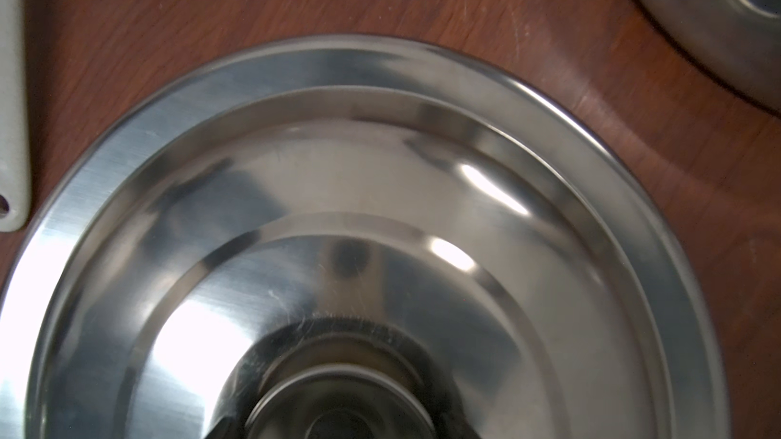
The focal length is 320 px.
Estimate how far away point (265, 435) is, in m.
0.08
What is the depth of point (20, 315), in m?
0.10
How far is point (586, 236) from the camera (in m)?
0.11
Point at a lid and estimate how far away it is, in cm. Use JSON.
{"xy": [344, 184], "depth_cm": 10.5}
